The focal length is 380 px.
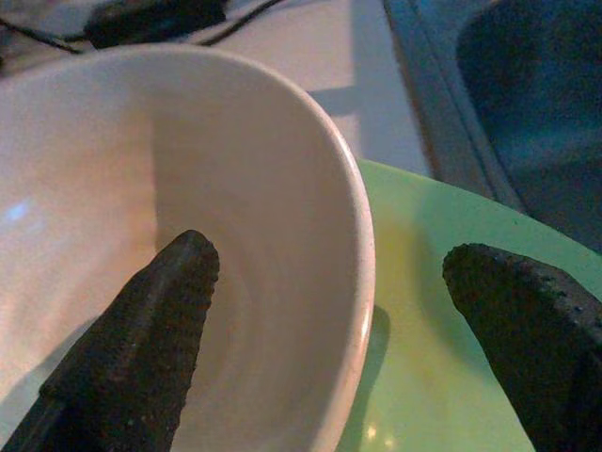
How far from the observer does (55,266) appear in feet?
0.456

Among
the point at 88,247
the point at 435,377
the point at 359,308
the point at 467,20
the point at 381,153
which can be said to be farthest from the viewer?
the point at 467,20

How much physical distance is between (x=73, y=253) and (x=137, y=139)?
0.161 feet

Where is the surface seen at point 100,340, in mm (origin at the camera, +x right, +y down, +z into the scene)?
(-33, 18, 62)

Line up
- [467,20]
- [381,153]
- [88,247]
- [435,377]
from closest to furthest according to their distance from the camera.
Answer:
1. [435,377]
2. [88,247]
3. [381,153]
4. [467,20]

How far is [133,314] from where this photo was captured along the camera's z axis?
0.065 m

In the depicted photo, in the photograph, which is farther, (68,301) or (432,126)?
(432,126)

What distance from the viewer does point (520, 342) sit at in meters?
0.075

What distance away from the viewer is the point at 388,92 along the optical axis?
250 mm

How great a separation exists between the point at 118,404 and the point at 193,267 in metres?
0.034

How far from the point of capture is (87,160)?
0.462 feet

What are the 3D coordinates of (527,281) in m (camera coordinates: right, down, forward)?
(0.043, 0.010, 0.073)

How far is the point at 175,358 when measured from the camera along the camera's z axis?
7.2cm

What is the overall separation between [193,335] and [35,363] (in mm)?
86

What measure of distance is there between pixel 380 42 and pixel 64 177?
24.3cm

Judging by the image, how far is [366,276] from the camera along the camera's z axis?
9.0 cm

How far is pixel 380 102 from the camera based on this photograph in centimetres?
24.6

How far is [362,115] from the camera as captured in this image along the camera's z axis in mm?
242

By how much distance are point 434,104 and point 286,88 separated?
6.02 inches

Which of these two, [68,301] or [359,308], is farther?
[68,301]

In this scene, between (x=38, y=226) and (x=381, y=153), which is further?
(x=381, y=153)

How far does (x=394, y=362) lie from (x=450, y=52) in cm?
23.6

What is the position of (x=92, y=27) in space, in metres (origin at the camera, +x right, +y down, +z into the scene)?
(-0.197, -0.188, 0.353)
